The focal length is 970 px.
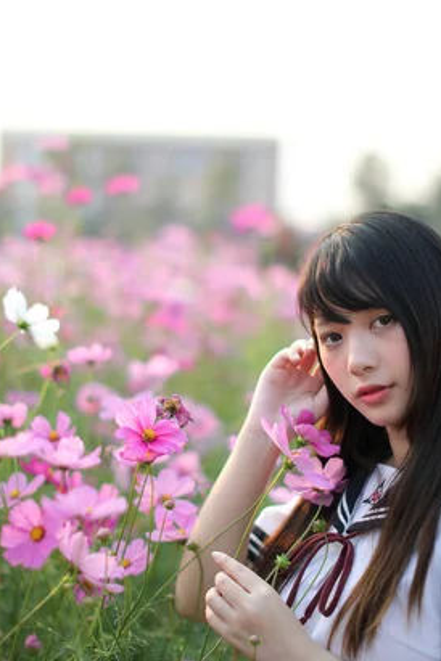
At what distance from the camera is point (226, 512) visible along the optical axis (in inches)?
46.0

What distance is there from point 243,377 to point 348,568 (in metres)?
2.33

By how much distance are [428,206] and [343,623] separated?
7416 millimetres

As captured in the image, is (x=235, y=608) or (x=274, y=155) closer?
(x=235, y=608)

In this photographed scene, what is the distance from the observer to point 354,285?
3.30ft

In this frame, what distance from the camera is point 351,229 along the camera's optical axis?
106 cm

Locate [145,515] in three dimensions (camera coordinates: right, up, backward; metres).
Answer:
(-0.10, -0.25, -1.33)

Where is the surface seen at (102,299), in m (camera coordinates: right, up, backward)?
(-0.39, 0.10, -3.22)

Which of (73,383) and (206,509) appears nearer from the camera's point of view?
(206,509)

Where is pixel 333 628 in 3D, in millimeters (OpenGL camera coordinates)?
(113, -297, -973)

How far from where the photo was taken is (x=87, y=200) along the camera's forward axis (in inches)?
110

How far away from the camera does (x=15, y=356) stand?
198 centimetres

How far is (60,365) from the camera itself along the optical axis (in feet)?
4.30

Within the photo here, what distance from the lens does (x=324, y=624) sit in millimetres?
1004

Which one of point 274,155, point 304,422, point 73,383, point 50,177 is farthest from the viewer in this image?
point 274,155

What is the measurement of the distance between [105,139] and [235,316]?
555 centimetres

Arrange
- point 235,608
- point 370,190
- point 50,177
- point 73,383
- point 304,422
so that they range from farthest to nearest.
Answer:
point 370,190 → point 50,177 → point 73,383 → point 304,422 → point 235,608

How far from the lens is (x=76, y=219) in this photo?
3.18m

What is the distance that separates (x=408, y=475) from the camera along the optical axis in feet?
3.20

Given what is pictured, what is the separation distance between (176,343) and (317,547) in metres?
1.95

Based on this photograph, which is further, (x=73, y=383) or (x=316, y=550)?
(x=73, y=383)

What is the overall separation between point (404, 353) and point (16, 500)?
0.44 m

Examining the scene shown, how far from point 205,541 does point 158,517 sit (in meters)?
0.11
